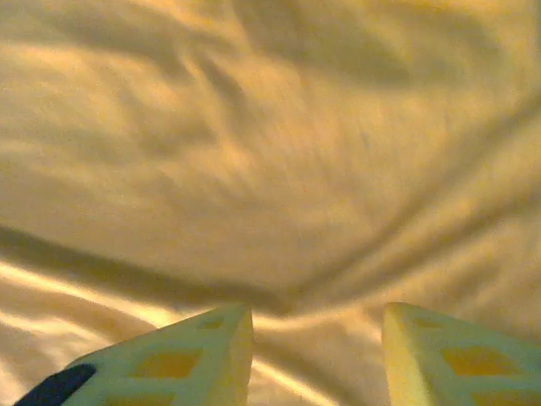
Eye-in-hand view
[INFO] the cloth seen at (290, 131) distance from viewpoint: 20.9 centimeters
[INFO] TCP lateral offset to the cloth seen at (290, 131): 1.3 centimeters to the left
